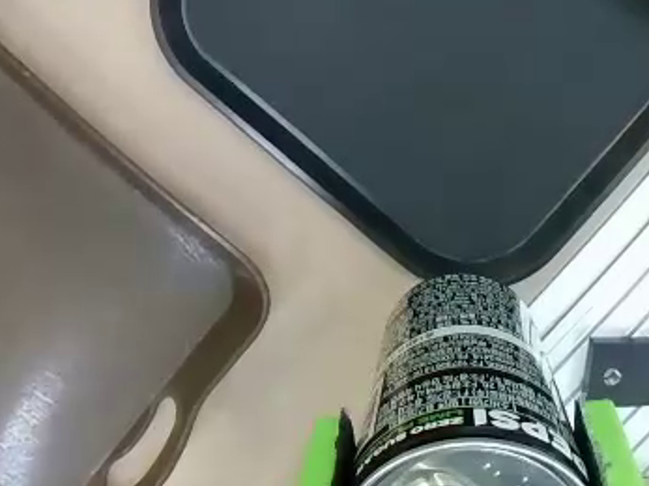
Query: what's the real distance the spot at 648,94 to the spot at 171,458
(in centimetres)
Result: 35.3 centimetres.
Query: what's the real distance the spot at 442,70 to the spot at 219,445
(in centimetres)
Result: 25.7 centimetres.
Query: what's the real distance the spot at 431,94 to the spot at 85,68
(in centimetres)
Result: 19.0 centimetres.
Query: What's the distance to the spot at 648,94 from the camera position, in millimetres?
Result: 344 millimetres.
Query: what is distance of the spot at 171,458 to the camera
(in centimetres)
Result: 39.4 centimetres.
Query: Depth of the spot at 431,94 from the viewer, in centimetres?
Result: 34.9 centimetres.
